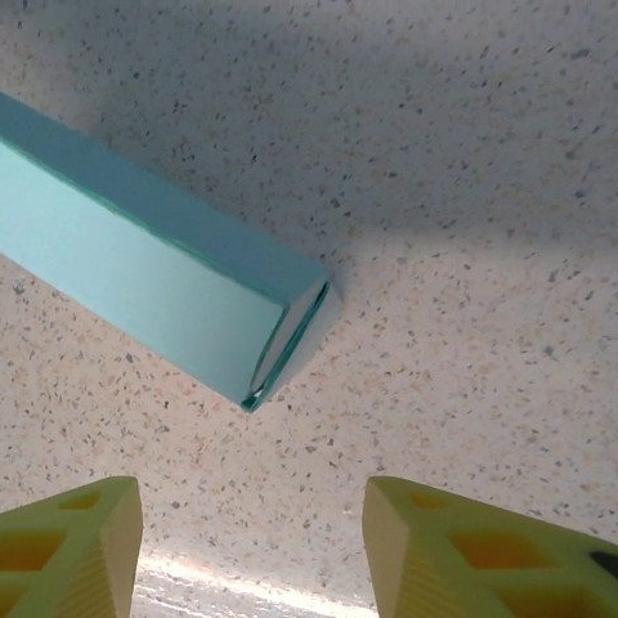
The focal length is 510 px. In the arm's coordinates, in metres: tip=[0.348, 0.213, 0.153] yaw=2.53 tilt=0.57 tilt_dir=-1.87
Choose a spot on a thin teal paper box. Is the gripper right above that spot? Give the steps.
Thin teal paper box: at (232, 305)
Spot straight below the gripper: (309, 413)
Offset right in the image ≈ -0.012 m
Offset up in the image ≈ 0.040 m
Image right, in the arm's axes = (cos(yaw), sin(yaw)) = (cos(2.53), sin(2.53)) = (-0.819, 0.574)
Image up, in the arm's axes = (-sin(yaw), cos(yaw)) = (-0.574, -0.819)
Move = offset right × image right + offset up × image up = -0.012 × (-0.819, 0.574) + 0.040 × (-0.574, -0.819) = (-0.013, -0.040) m
New position = tip + move = (0.348, 0.213) + (-0.013, -0.040) = (0.335, 0.173) m
Distance to move = √((-0.013)² + (-0.040)²) = 0.042 m
Lined up (within 0.02 m)? 0.042 ≥ 0.02, so no
